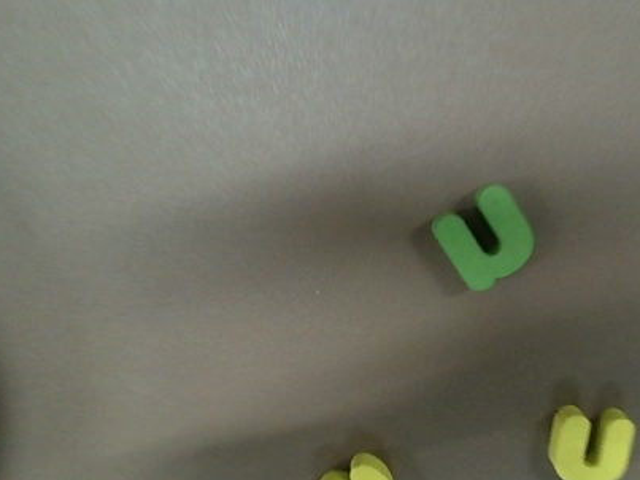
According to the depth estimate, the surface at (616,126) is 165 mm from the camera.
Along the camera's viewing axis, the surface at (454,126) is 168 mm out.
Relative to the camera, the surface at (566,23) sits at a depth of 162 mm.
